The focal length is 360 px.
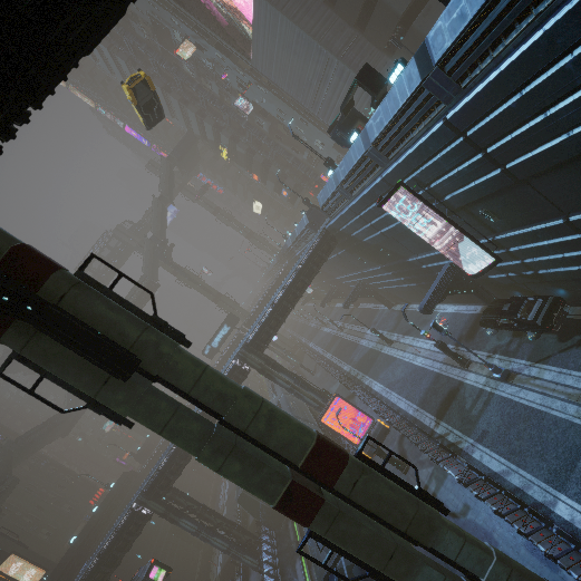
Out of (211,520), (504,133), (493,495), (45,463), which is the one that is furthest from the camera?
(45,463)

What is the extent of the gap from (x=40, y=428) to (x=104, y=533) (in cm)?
1952

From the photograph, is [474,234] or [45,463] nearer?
[474,234]

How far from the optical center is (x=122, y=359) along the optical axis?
897 cm

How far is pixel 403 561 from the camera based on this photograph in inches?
389

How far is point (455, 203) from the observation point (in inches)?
638

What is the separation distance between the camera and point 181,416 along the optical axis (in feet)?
30.7

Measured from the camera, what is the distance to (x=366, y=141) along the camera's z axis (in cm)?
1787

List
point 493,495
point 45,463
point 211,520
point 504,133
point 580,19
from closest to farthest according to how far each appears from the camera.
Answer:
1. point 580,19
2. point 504,133
3. point 493,495
4. point 211,520
5. point 45,463

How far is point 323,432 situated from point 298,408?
4.71 m

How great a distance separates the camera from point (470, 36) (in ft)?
32.6

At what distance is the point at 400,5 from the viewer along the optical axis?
2513 cm

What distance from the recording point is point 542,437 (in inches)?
593

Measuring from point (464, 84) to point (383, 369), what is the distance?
25852 mm

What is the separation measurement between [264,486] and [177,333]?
463 cm

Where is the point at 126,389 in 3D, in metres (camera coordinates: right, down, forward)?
(-4.04, 2.47, 9.17)

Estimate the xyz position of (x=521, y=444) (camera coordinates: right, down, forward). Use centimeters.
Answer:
(1059, 703, 1579)

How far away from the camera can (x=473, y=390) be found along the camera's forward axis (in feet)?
67.5

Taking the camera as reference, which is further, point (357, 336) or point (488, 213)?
point (357, 336)

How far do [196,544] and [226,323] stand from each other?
29.6m

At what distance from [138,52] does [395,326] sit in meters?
54.0

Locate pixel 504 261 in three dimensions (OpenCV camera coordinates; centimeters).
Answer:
(1138, -154, 1824)

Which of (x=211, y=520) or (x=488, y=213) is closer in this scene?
(x=488, y=213)
